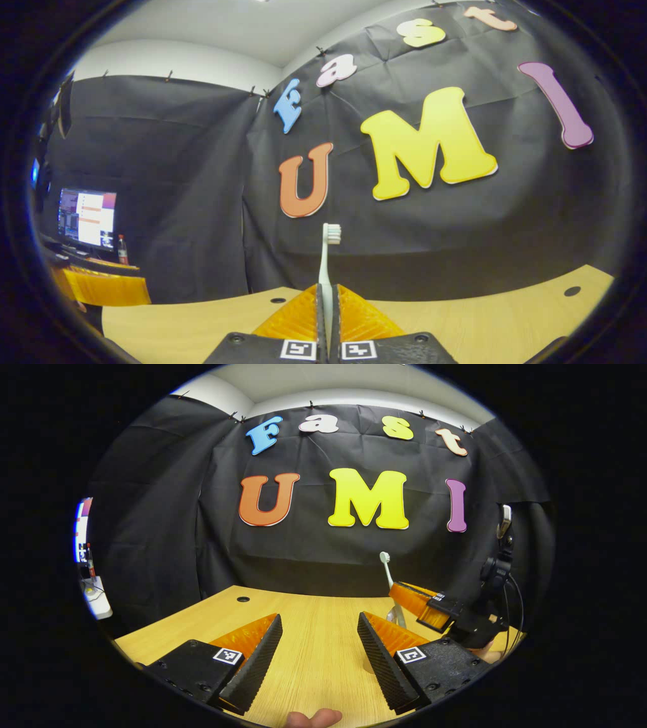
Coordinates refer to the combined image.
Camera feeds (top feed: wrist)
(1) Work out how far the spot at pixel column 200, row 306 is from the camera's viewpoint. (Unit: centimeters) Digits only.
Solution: 49.7
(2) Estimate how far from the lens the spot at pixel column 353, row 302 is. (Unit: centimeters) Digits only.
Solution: 10.4
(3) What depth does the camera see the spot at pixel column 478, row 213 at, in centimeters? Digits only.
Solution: 36.8
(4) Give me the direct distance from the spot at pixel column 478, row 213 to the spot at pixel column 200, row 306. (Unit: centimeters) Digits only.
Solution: 91.8
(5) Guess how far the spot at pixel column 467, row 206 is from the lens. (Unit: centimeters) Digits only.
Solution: 39.1
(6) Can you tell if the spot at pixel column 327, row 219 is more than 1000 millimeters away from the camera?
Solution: no
